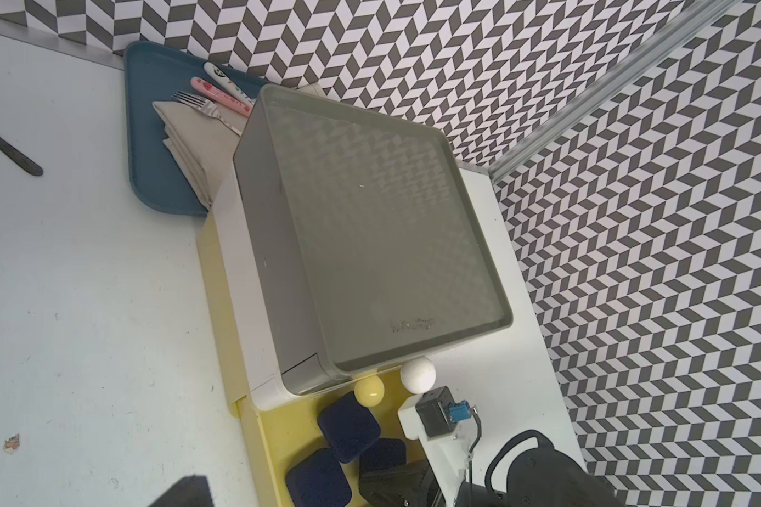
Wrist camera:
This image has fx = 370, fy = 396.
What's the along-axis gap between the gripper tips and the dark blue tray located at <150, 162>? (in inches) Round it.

14

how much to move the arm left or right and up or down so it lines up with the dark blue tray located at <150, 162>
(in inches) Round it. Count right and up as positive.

(-9, +0)

